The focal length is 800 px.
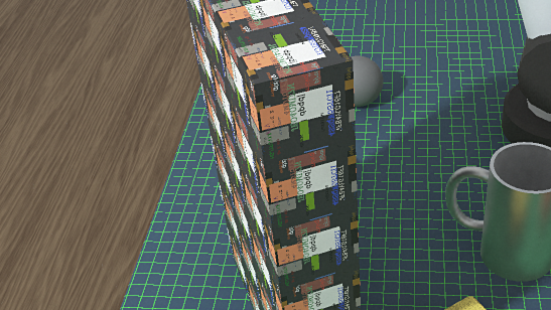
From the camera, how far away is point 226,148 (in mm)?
587

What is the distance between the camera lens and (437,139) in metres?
0.854

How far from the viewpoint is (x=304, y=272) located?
0.509 meters

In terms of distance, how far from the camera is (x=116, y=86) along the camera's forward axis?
2279mm

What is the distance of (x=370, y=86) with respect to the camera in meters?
0.875

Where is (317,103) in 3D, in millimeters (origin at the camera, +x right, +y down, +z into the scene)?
(23, -28, 431)

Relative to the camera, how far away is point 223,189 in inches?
26.74

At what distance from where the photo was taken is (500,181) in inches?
25.24

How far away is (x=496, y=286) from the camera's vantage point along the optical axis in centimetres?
69.2

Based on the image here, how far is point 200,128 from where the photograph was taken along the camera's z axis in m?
0.905

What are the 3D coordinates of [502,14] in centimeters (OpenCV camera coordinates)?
(29.7, -18.4, 104.0)
